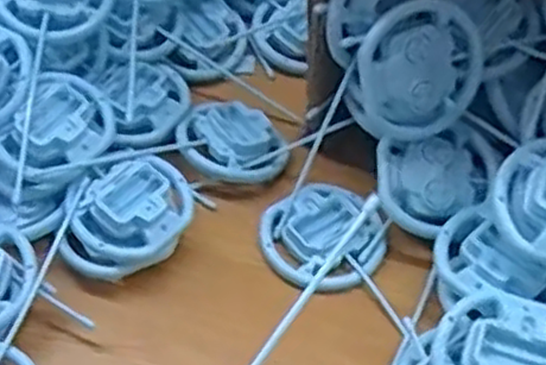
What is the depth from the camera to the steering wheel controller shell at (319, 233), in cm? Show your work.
Edges: (258, 237), (387, 238)
True span parallel to the image plane ≈ 11.0 cm
Span in the image = √((387 − 258)² + (238 − 237)²) = 129 px
Focal length ≈ 760 px
Distance = focal length × true span ÷ span in the image = 760 × 11.0 ÷ 129 = 64.8 cm
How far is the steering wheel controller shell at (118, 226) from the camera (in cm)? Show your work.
Edges: (70, 219), (192, 218)
True span parallel to the image plane ≈ 10.2 cm
Span in the image = √((192 − 70)² + (219 − 218)²) = 122 px
Distance = focal length × true span ÷ span in the image = 760 × 10.2 ÷ 122 = 63.5 cm
